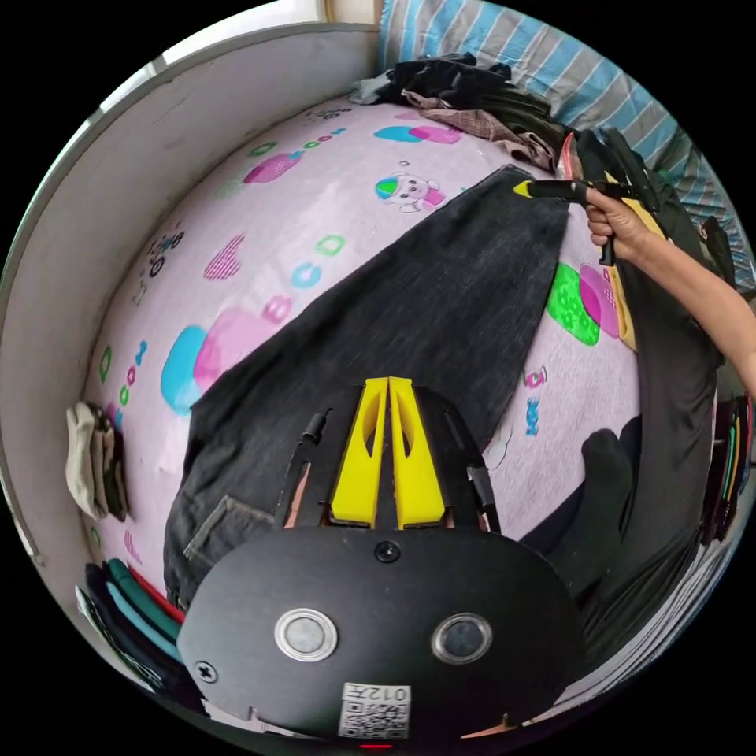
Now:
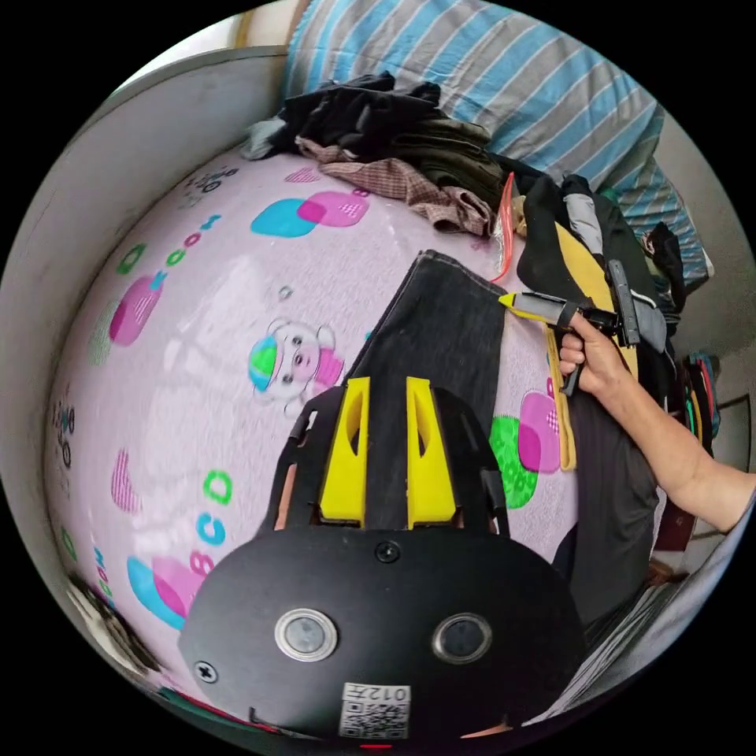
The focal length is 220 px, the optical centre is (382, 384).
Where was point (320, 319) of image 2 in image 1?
[429, 176]
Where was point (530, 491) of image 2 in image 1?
[594, 337]
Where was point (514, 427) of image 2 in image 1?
[576, 277]
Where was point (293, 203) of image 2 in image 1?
[404, 128]
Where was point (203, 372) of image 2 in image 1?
[337, 189]
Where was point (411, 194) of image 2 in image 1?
[493, 133]
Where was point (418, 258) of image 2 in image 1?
[501, 168]
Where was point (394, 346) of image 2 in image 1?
[481, 197]
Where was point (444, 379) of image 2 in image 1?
[518, 222]
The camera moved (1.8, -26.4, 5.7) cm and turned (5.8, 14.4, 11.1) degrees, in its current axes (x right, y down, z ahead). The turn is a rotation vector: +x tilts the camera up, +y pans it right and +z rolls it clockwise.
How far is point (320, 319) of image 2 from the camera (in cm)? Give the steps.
Same point in image 1: (429, 176)
Lens distortion: too large to triangulate
Depth by eye ≈ 27.4 cm
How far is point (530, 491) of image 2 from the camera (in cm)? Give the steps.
Same point in image 1: (594, 337)
Lens distortion: too large to triangulate
Depth by eye ≈ 27.0 cm
